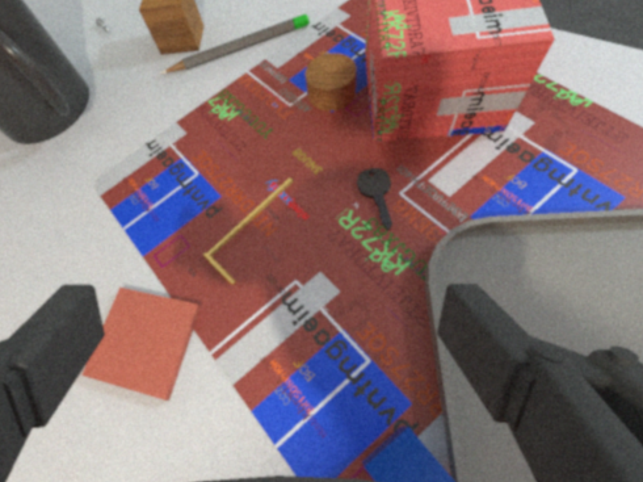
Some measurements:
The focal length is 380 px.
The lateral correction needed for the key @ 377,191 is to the right.
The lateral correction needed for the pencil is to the left.
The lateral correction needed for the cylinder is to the right.
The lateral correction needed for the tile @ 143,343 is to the left.
